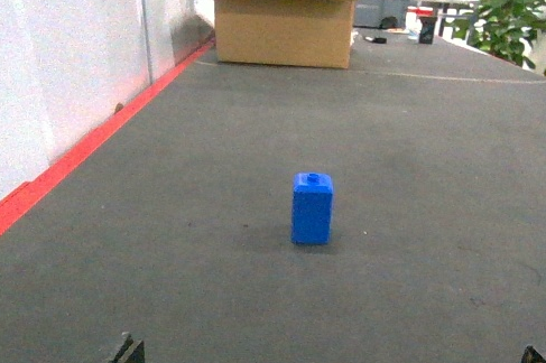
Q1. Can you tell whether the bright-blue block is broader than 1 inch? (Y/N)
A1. Y

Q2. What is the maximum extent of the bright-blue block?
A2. 3 inches

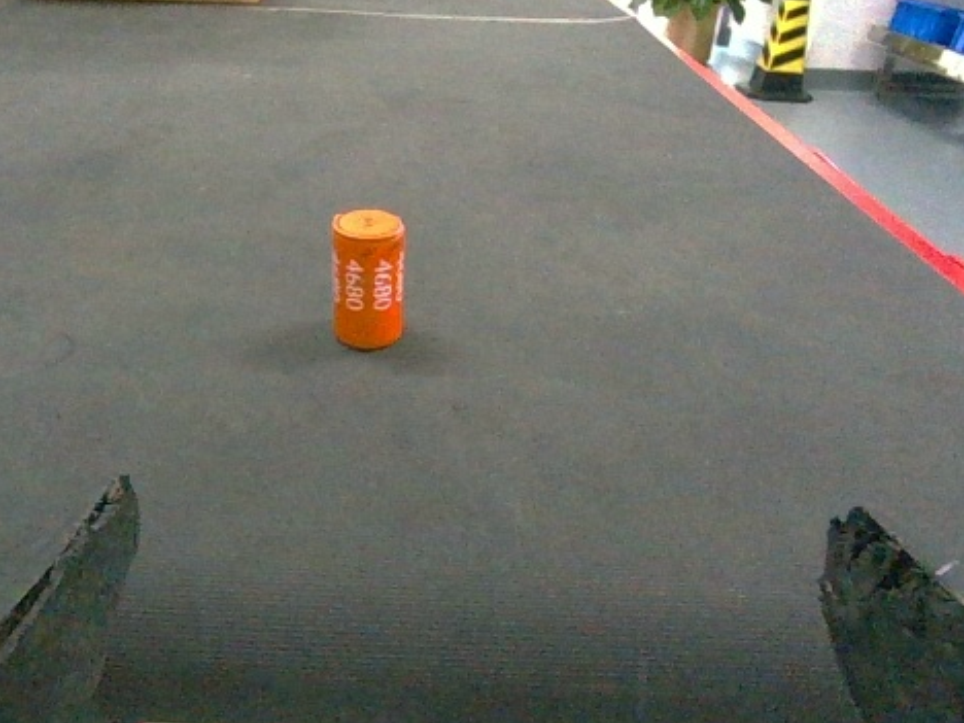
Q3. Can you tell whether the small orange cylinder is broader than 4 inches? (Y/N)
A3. N

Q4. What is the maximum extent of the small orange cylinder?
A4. 3 inches

